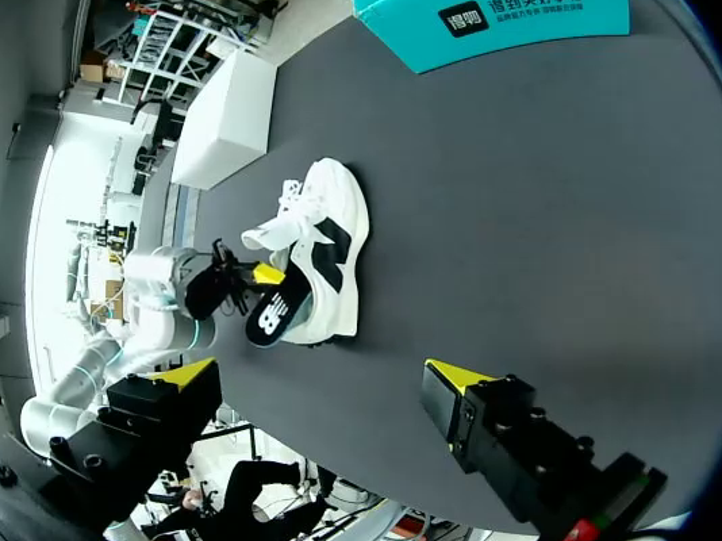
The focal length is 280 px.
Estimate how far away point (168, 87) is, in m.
3.50
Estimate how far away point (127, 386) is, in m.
0.06
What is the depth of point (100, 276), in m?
3.36
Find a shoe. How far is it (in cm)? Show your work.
Position in the image: (322, 219)
Edge pixels: (288, 181), (350, 336)
Size in the image = sqrt((350 - 288)**2 + (336 - 181)**2) = 167 px
Actual size ~ 25.5 cm
Distance from the camera = focal length * actual size / size in the image = 280 * 25.5 / 167 = 42.8 cm
